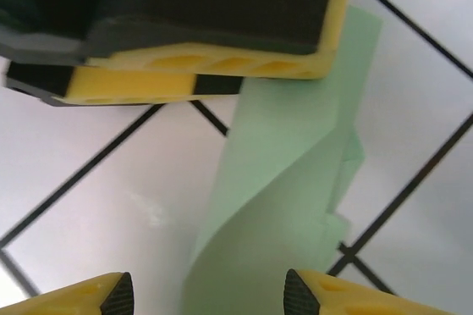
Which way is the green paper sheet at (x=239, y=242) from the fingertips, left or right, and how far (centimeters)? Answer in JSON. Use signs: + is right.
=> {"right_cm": 1.3}
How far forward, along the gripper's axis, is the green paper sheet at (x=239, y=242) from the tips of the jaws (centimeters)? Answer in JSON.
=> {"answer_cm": 3.9}
